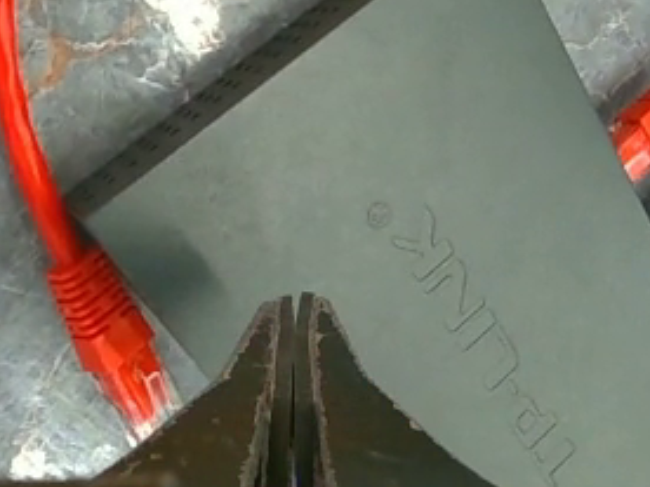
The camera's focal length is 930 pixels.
Roughly how far is pixel (206,314) from pixel (71,109) in the actual scene? In cm, please. -> 4.8
How much distance separates the camera from pixel (528,231)? In cm, please. -> 19.7
I want to know how far pixel (206,314) is from the camera. In cm, please. -> 16.9
whats closer to the camera pixel (382,370) or pixel (401,478) -> pixel (401,478)
How far does the camera sit from pixel (474,102)? In cm, please. -> 18.4
Pixel (71,114) — depth? In cm, please. -> 17.7
distance from camera to pixel (71,109)? In cm, please. -> 17.7
